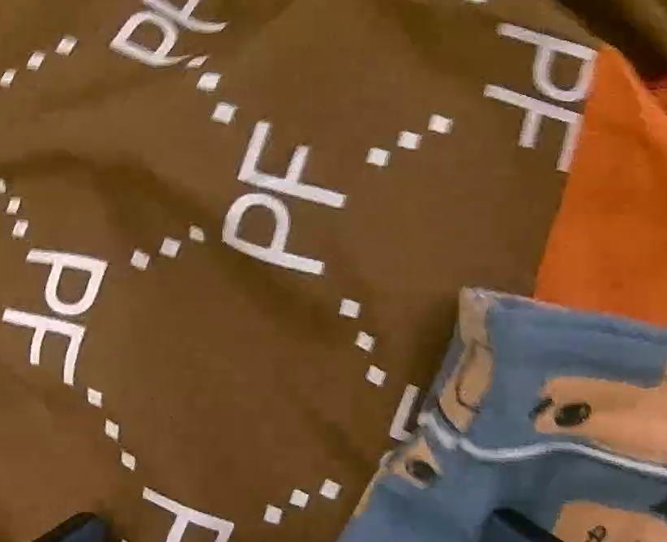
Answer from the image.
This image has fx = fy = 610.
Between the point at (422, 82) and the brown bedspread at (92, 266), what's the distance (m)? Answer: 0.098 metres
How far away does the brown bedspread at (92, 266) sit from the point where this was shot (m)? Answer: 0.147 metres
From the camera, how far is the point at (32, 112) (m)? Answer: 0.152 metres
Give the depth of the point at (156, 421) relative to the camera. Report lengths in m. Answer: 0.143 metres
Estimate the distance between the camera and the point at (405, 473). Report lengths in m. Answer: 0.134 metres
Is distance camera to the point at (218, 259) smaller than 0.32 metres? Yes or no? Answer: yes
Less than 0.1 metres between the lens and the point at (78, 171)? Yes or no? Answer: no
